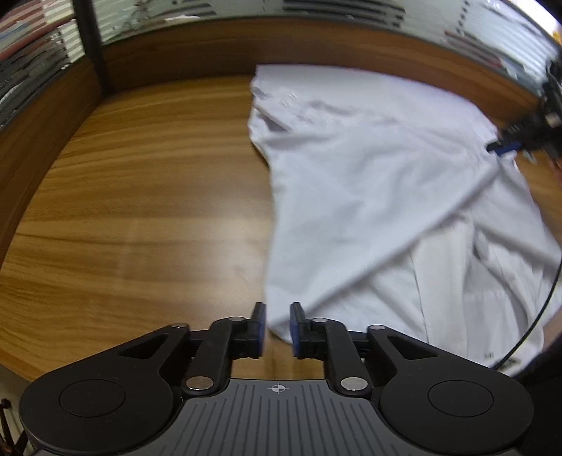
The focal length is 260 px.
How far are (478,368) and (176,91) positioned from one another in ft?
1.858

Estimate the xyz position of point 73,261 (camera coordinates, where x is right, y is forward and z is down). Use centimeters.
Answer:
(-24.2, 22.8, 2.9)

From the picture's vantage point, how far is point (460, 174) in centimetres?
30.6

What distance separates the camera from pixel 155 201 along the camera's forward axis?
0.277m

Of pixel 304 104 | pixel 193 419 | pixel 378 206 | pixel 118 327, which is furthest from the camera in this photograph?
pixel 304 104

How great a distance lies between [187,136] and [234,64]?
24.6cm

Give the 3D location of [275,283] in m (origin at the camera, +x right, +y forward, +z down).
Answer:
(-0.006, 0.222, 0.040)

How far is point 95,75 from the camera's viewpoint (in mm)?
378

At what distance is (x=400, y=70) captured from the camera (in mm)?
451

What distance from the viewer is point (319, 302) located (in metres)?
0.213

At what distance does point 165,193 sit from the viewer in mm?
284

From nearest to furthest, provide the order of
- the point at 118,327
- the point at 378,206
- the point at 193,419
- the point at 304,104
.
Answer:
1. the point at 193,419
2. the point at 118,327
3. the point at 378,206
4. the point at 304,104

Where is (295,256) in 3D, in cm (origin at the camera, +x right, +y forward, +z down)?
(1.1, 23.5, 1.8)

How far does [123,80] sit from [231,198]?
476mm

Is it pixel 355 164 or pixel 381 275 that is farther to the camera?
pixel 355 164

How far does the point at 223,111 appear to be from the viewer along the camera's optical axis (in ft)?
1.240

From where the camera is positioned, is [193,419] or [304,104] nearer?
[193,419]

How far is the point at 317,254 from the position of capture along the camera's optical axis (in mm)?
237

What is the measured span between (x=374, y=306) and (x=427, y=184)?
0.179 metres

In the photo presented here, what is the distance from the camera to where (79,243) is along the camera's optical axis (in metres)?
0.241

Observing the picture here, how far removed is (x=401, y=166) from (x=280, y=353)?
0.262 meters

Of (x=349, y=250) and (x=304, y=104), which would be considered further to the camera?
(x=304, y=104)

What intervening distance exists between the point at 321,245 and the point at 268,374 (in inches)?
4.92
